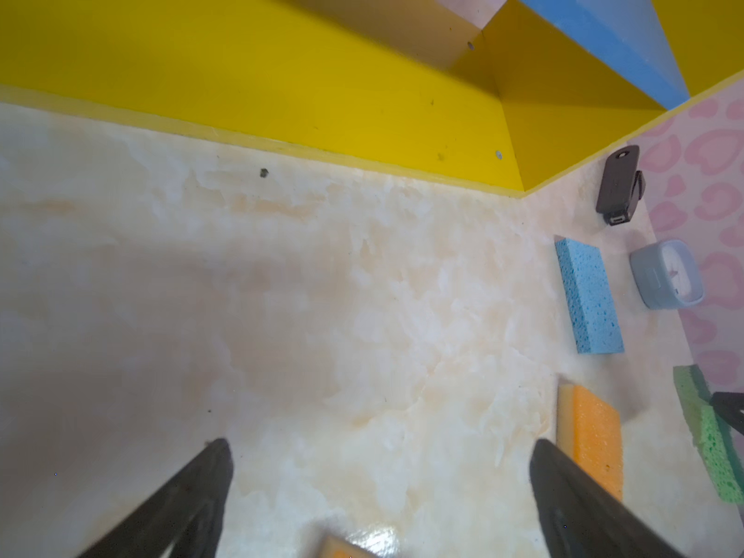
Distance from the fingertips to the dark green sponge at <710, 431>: 12.6 in.
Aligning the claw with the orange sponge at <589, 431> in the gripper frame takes 7.4 in right and 5.8 in down.
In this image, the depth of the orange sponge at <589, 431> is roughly 10.8 in.
